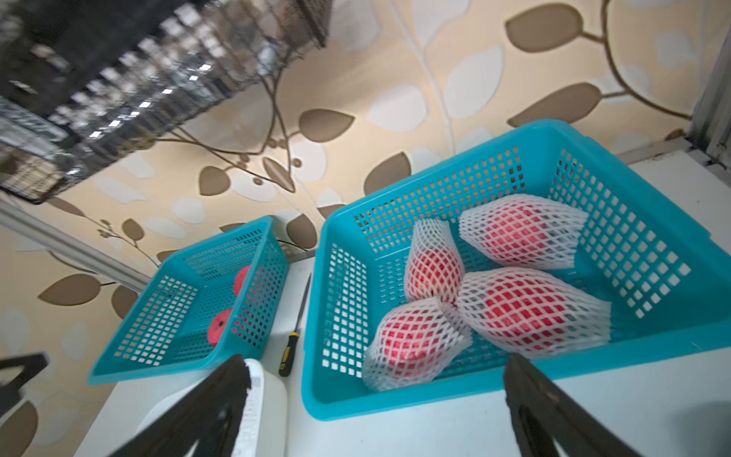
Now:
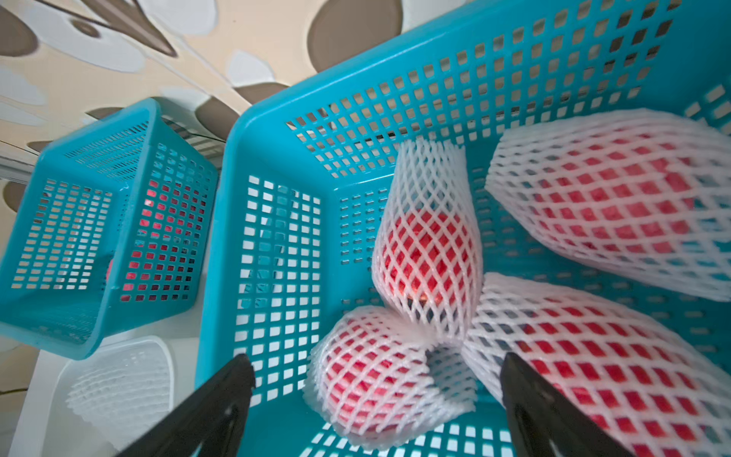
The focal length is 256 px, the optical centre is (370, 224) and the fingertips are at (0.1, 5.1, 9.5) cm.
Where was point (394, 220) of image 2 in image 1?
[417, 256]
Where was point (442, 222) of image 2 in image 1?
[444, 253]
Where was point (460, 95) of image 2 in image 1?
[441, 199]
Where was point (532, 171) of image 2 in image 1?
[483, 224]
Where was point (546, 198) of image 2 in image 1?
[490, 236]
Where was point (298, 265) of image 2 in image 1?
[355, 300]
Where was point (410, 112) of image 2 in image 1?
[417, 209]
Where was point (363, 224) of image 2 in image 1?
[394, 278]
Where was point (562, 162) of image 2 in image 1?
[494, 217]
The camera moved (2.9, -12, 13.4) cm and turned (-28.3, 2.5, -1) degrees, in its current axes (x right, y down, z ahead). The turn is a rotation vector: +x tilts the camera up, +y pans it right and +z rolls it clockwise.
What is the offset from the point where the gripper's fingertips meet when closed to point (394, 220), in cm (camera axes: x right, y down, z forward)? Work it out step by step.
In image 1: (417, 256)
Lens distortion: small
With the camera's turn undone = (417, 256) rotated by (28.3, -2.5, 1) degrees = (408, 126)
Disparity in y = 126 - 220 = -94 px
Pixels from centre = 126 - 224 = -98 px
Depth = (focal length × move down - pixels from centre × move ahead) / disparity = (256 × (-12) - (-98) × 13.4) / (-94) = (-3072 - (-1313.2)) / (-94) = -1758.8 / (-94) = 18.7 cm
Right of the camera = (x - centre x) × depth / focal length = (394 - 370) × 18.7 / 256 = 1.8 cm
Down from the camera = (y - centre y) × depth / focal length = (220 - 224) × 18.7 / 256 = -0.3 cm
Offset = (right, down, depth) - fingertips = (1.8, -0.3, 18.7) - (0.1, 5.1, 9.5) = (1.7, -5.4, 9.2) cm
Would the fingertips close on that exact spot? no
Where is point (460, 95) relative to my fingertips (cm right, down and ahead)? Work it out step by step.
In image 1: (441, 199)
Lens distortion: small, but non-square pixels can throw off triangulation
Depth ≈ 18.6 cm
Right of the camera ≈ 6.4 cm
Down from the camera ≈ -8.7 cm
Offset = (right, down, depth) - fingertips = (6.4, -8.7, 18.6) - (0.1, 5.1, 9.5) = (6.3, -13.8, 9.1) cm
Would the fingertips close on that exact spot? no
